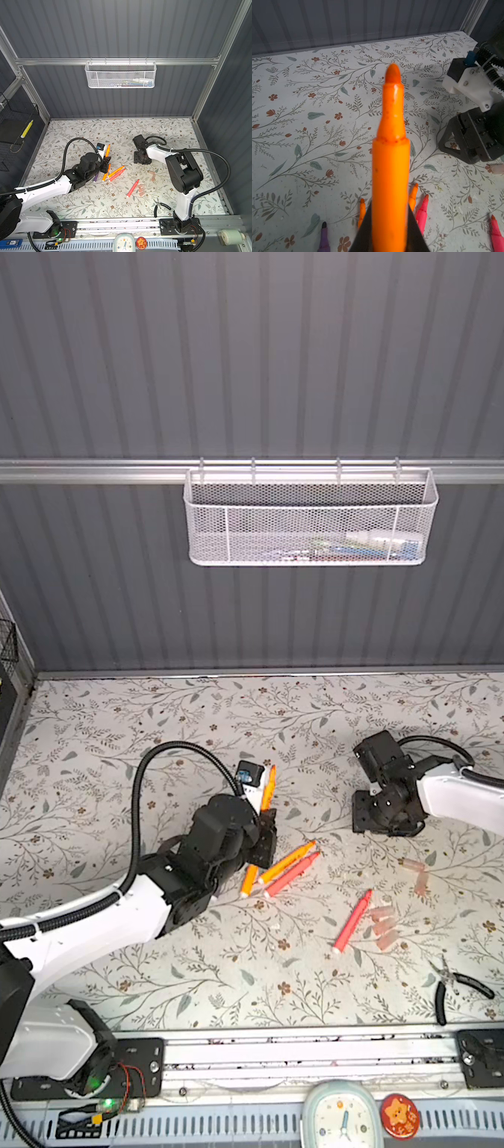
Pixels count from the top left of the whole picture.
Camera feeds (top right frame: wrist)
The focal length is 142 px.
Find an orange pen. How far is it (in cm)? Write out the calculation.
Position in the image: (391, 153)
Edges: (372, 157), (410, 158)
Span in pixels = sqrt((410 - 372)^2 + (158 - 157)^2) = 38 px
Physical span ≈ 1.4 cm
Distance from the camera = focal length * physical span / span in pixels = 142 * 1.4 / 38 = 5.2 cm
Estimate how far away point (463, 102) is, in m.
0.366
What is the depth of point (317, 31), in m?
0.413
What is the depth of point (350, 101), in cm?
31.8
